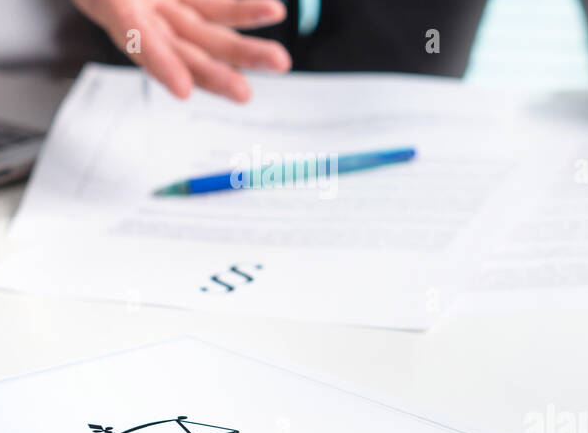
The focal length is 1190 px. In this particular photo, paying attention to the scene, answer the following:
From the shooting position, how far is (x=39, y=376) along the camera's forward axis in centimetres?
40

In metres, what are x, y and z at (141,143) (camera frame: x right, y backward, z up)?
(-0.09, -0.73, 0.04)

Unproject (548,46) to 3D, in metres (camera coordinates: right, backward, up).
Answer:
(0.62, -2.91, 0.41)

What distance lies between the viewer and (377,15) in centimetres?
115

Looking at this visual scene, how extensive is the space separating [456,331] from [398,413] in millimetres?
108

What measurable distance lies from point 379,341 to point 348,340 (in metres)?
0.01

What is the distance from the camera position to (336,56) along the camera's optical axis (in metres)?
1.12

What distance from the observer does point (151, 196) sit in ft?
2.14

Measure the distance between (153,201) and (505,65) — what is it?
2.42 m

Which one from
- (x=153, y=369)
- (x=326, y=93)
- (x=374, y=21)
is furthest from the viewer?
(x=374, y=21)

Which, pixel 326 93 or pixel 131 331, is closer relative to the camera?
pixel 131 331

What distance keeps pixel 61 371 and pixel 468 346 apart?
0.16m

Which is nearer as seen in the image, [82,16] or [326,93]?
[326,93]

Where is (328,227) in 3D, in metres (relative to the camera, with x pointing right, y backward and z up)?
(0.02, -0.60, -0.01)

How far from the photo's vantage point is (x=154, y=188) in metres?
0.66

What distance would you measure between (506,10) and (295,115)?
2249mm

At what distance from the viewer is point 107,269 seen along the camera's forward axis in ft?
1.77

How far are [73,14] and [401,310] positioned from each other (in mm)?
766

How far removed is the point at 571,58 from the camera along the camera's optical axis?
2.92 metres

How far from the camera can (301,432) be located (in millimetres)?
357

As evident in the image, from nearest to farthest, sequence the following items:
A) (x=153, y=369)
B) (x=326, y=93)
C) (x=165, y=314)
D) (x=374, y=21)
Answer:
(x=153, y=369)
(x=165, y=314)
(x=326, y=93)
(x=374, y=21)

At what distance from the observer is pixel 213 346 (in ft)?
1.41

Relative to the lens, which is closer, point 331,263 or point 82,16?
point 331,263
